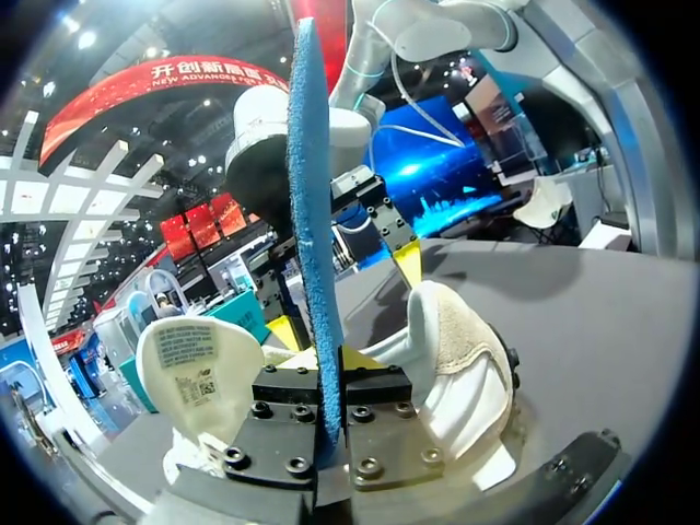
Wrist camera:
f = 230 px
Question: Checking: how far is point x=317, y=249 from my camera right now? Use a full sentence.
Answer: The distance between the lens and point x=317, y=249 is 7.2 centimetres.

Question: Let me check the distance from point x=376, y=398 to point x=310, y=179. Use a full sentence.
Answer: The segment joining point x=376, y=398 and point x=310, y=179 has a length of 7.7 centimetres.

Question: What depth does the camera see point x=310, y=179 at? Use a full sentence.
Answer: The range from the camera to point x=310, y=179 is 7.0 centimetres.

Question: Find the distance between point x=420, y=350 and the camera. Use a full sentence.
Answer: From where the picture was taken, point x=420, y=350 is about 11.4 centimetres away.

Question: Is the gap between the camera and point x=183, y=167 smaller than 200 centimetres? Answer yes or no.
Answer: no

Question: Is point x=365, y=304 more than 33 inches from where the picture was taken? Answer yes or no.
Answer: no

